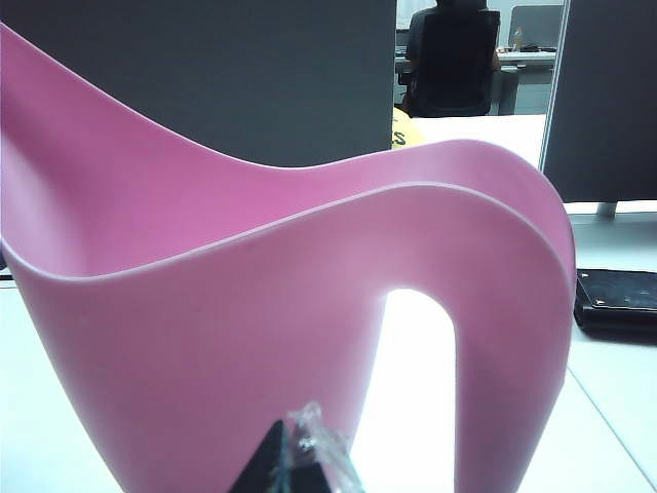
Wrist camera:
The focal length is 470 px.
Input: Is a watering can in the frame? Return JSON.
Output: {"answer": true}
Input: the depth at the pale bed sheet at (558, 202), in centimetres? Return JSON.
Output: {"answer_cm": null}
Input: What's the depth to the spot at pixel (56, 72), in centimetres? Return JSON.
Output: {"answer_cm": 22.1}
